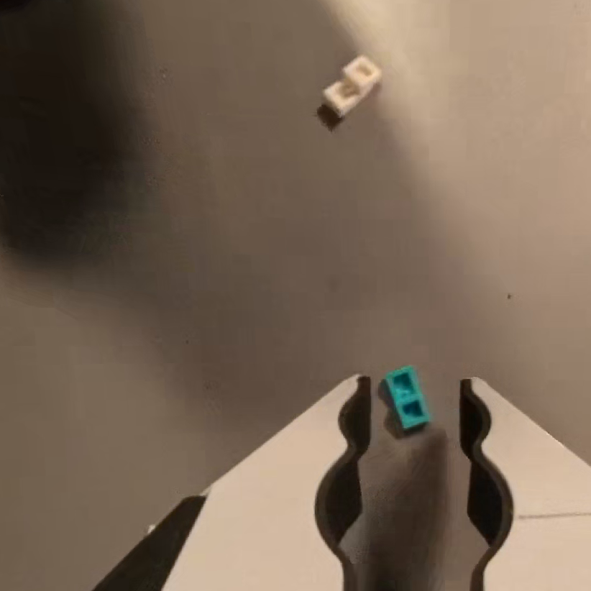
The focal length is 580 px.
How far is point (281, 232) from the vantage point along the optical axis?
0.187 meters

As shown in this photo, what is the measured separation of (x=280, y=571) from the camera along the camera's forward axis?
77 mm

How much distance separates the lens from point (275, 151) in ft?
0.638

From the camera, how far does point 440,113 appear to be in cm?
18.3

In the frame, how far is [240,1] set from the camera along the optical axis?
211mm

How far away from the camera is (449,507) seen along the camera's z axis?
5.85 inches

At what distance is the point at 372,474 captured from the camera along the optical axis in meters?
0.158
